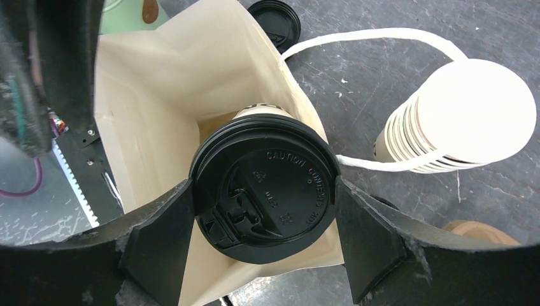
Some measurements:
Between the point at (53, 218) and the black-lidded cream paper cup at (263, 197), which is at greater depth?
the point at (53, 218)
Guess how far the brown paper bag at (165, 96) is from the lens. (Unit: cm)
28.6 cm
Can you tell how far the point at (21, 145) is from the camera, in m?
0.133 m
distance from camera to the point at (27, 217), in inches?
18.6 in
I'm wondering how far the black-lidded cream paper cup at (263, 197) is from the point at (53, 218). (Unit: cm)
49.4 cm
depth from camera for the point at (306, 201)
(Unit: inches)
5.8 in
